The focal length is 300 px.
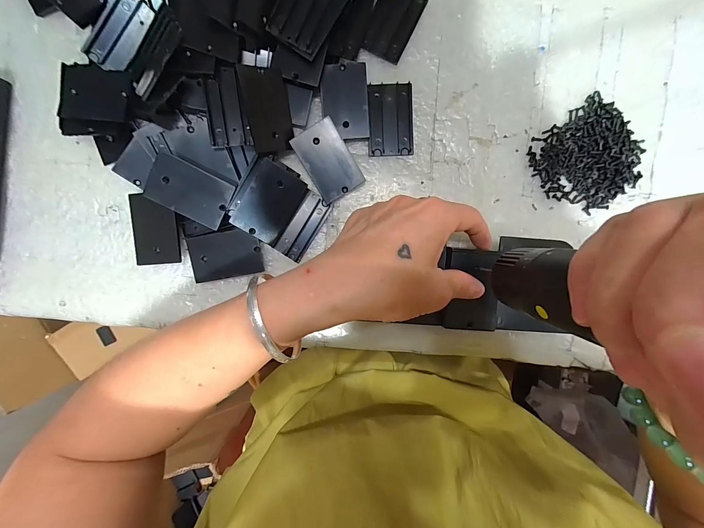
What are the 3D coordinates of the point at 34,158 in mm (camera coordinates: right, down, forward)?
(-251, -84, 238)

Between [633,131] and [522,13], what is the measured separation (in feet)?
0.421

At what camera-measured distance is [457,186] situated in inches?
9.65

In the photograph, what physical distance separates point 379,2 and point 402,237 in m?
0.200

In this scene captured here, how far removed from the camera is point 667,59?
0.787ft

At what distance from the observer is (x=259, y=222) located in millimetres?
234

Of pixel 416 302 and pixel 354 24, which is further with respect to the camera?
pixel 354 24

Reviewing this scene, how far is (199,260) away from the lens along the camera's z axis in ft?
0.778

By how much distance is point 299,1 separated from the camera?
0.209 meters

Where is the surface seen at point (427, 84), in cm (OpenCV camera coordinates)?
(6.0, -14.3, 24.0)

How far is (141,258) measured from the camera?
23.9 centimetres

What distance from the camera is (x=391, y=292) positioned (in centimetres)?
16.0

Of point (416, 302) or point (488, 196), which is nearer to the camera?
point (416, 302)

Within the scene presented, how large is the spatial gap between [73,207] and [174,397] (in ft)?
0.608

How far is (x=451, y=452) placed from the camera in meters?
0.197

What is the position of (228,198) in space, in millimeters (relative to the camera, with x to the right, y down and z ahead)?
(-91, -49, 223)

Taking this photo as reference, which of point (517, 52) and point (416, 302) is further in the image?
point (517, 52)

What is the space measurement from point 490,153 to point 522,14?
11.0 cm

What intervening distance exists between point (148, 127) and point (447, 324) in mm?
259

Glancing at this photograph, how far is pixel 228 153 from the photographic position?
22.3cm

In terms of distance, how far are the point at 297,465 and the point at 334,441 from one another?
0.027 metres
